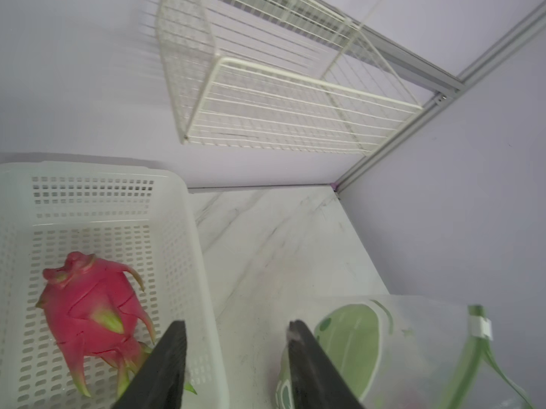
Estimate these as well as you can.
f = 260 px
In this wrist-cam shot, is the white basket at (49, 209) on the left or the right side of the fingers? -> left
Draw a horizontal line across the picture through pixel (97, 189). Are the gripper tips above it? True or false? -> false
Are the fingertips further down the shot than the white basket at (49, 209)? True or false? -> true
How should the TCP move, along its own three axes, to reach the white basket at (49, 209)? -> left by 29.6 cm, down by 11.3 cm, forward by 27.7 cm
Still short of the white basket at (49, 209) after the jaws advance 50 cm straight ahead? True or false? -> false
